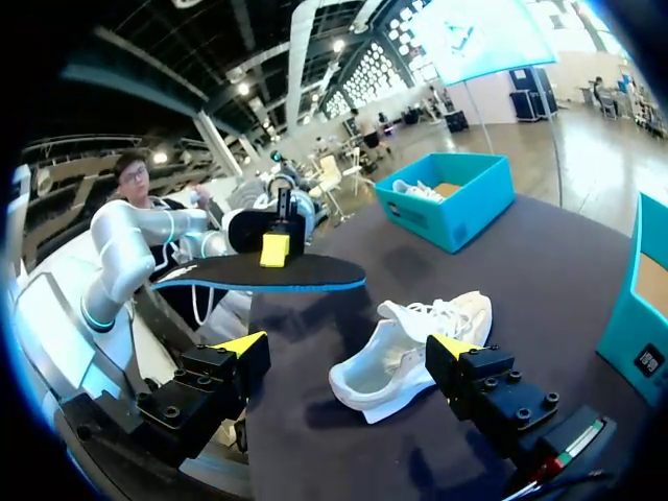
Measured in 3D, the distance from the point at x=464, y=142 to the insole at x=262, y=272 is 4.82 meters.
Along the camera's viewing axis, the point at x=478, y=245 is 0.47 meters out.
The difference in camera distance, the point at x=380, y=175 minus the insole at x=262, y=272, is 3.96 meters.
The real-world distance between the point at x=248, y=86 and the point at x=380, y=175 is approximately 4.91 meters.
